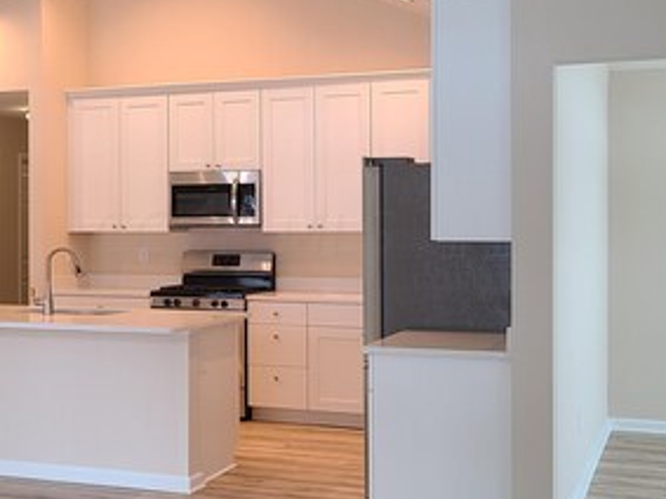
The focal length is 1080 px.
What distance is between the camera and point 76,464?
18.8 feet

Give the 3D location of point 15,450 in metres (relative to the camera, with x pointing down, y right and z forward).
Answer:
(1.11, -1.75, 5.85)

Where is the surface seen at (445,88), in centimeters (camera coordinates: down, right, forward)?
(-66, 46, 449)

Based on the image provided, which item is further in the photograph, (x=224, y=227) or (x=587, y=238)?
(x=224, y=227)

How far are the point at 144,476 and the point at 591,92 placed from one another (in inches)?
120

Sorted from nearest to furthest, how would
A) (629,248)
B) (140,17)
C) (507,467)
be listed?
(507,467), (629,248), (140,17)

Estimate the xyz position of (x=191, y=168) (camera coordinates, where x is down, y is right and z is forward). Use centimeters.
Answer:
(-60, -105, 794)

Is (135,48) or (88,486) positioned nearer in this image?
(88,486)

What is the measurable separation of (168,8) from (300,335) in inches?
111

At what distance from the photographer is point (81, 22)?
848cm

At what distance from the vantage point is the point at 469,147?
14.7ft

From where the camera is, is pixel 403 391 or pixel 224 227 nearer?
pixel 403 391

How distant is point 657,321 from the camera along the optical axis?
710 centimetres

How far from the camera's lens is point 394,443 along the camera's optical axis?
458 centimetres

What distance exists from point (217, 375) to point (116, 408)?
1.89 feet

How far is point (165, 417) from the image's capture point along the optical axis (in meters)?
5.56

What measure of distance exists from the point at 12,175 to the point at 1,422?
17.8 ft

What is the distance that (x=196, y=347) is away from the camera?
18.3 ft

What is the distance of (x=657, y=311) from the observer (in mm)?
7094

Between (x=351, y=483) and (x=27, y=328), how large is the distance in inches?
75.7

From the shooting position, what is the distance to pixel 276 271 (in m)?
8.12

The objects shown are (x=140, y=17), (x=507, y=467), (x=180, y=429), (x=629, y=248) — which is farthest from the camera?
(x=140, y=17)

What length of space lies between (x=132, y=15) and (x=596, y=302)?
170 inches
